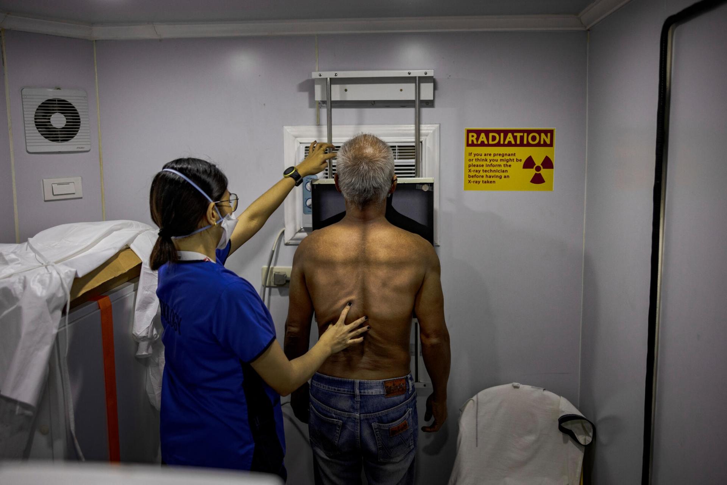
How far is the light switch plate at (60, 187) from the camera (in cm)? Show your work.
Endpoints: (43, 190), (82, 187)
Actual size: about 16.7 cm
Apparent size = sqrt((82 - 43)^2 + (190 - 187)^2) = 39 px
Focal length: about 470 px
Distance = focal length * actual size / apparent size = 470 * 16.7 / 39 = 201.3 cm
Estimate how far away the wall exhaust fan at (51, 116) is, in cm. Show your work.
Endpoints: (23, 120), (89, 120)
Actual size: about 27.9 cm
Apparent size = 89 - 23 = 66 px
Distance = focal length * actual size / apparent size = 470 * 27.9 / 66 = 198.7 cm
